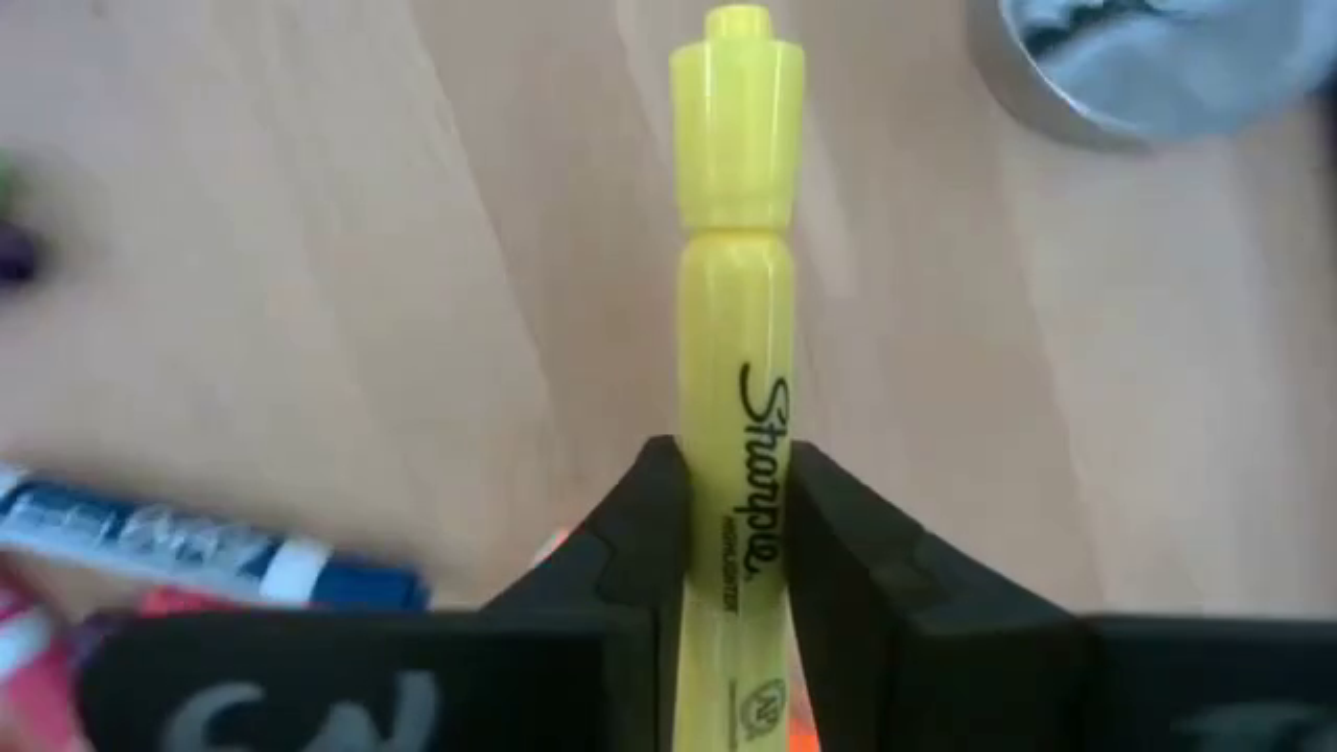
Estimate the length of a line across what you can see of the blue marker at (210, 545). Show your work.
Actual size: about 1.7 cm
Edge pixels: (200, 591), (217, 519)
Apparent size = sqrt((217 - 200)^2 + (591 - 519)^2) = 74 px
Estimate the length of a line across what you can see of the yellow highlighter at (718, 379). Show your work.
Actual size: about 1.5 cm
Edge pixels: (679, 379), (790, 379)
Apparent size = 790 - 679 = 111 px
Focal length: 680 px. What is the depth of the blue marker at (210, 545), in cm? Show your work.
Distance = focal length * actual size / apparent size = 680 * 1.7 / 74 = 15.6 cm
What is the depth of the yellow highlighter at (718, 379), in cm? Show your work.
Distance = focal length * actual size / apparent size = 680 * 1.5 / 111 = 9.2 cm
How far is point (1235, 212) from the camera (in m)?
0.209
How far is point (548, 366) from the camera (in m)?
0.189
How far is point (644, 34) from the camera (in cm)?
18.4
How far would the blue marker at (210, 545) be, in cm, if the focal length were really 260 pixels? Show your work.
Distance = focal length * actual size / apparent size = 260 * 1.7 / 74 = 6.0 cm
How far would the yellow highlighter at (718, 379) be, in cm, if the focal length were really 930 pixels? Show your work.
Distance = focal length * actual size / apparent size = 930 * 1.5 / 111 = 12.6 cm
